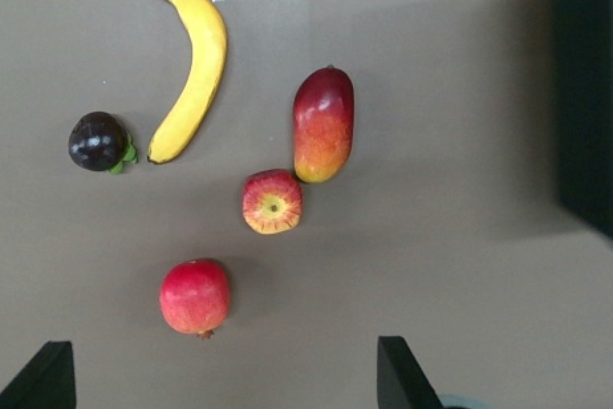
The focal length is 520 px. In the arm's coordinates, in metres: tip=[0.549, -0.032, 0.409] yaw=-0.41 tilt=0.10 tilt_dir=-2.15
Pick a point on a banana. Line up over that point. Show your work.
Banana: at (194, 71)
Spot straight below the gripper: (258, 144)
Gap right in the image: about -0.064 m
Gap up in the image: about 0.081 m
Image right, in the arm's axes = (cos(yaw), sin(yaw)) = (cos(-0.41), sin(-0.41)) = (0.917, -0.399)
Image up, in the arm's axes = (-sin(yaw), cos(yaw)) = (0.399, 0.917)
Move = gap right * image right + gap up * image up = -0.064 * (0.917, -0.399) + 0.081 * (0.399, 0.917) = (-0.026, 0.100) m
New position = tip + move = (0.549, -0.032) + (-0.026, 0.100) = (0.523, 0.068) m
Length of the move = sqrt((-0.026)^2 + 0.100^2) = 0.103 m
Lined up before moving (within 0.02 m)? 0.103 >= 0.02, so no
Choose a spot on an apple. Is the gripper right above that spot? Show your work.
Apple: at (271, 202)
Spot straight below the gripper: (258, 144)
Gap right in the image: about 0.014 m
Gap up in the image: about -0.052 m
Image right, in the arm's axes = (cos(yaw), sin(yaw)) = (cos(-0.41), sin(-0.41)) = (0.917, -0.399)
Image up, in the arm's axes = (-sin(yaw), cos(yaw)) = (0.399, 0.917)
Move = gap right * image right + gap up * image up = 0.014 * (0.917, -0.399) + (-0.052) * (0.399, 0.917) = (-0.008, -0.053) m
New position = tip + move = (0.549, -0.032) + (-0.008, -0.053) = (0.541, -0.085) m
Length of the move = sqrt((-0.008)^2 + (-0.053)^2) = 0.054 m
Lined up (within 0.02 m)? 0.054 >= 0.02, so no
